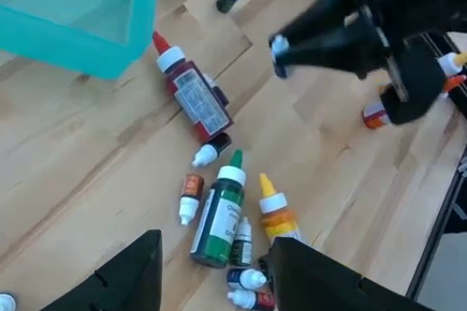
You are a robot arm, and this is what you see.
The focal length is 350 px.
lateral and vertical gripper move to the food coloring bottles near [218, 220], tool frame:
Right 1.6 cm and down 8.1 cm.
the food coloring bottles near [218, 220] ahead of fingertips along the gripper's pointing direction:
19.0 cm.
